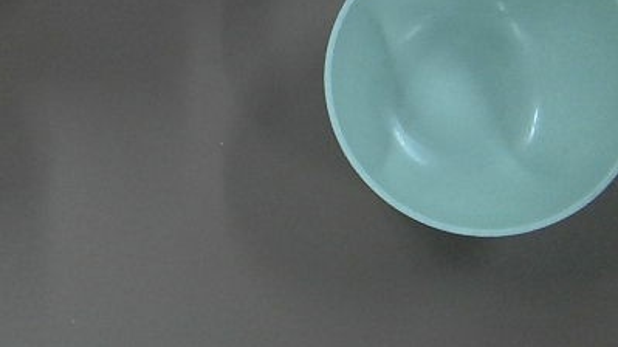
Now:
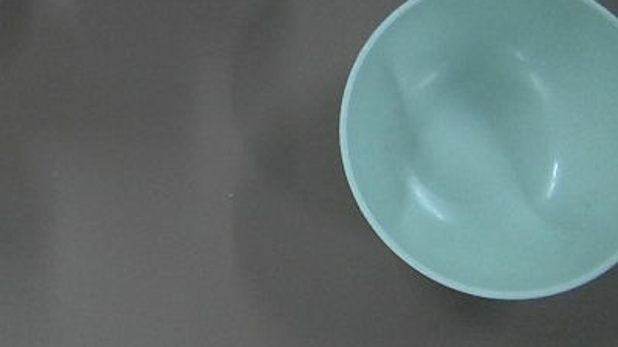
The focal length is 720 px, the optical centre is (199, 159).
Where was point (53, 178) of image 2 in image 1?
[50, 129]
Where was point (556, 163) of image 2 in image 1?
[536, 110]
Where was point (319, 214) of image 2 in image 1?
[307, 163]
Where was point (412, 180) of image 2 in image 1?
[396, 128]
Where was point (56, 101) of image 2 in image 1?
[53, 54]
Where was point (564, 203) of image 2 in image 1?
[544, 152]
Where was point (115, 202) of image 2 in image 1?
[110, 151]
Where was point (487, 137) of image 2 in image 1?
[470, 88]
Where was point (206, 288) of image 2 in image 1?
[197, 235]
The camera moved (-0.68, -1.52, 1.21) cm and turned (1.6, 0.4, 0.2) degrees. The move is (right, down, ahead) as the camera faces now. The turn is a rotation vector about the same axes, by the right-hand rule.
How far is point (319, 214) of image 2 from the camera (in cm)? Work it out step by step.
Match in image 1: (307, 163)
Lens distortion: small
Without the rotation = (307, 163) rotated by (-1.6, -0.4, -0.2) degrees = (302, 183)
Disparity in y = 183 - 214 = -31 px
Pixels from centre = 183 - 159 = 24 px
Depth = (focal length × move down - pixels from centre × move ahead) / disparity = (720 × (-1.52) - 24 × 1.21) / (-31) = (-1094.4 - 29.04) / (-31) = -1123.44 / (-31) = 36.2 cm
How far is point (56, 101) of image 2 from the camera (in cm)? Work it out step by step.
Match in image 1: (53, 54)
Lens distortion: small
Without the rotation = (53, 54) rotated by (-1.6, -0.4, -0.2) degrees = (48, 75)
Disparity in y = 75 - 101 = -26 px
Pixels from centre = 75 - 159 = -84 px
Depth = (focal length × move down - pixels from centre × move ahead) / disparity = (720 × (-1.52) - (-84) × 1.21) / (-26) = (-1094.4 - (-101.64)) / (-26) = -992.76 / (-26) = 38.2 cm
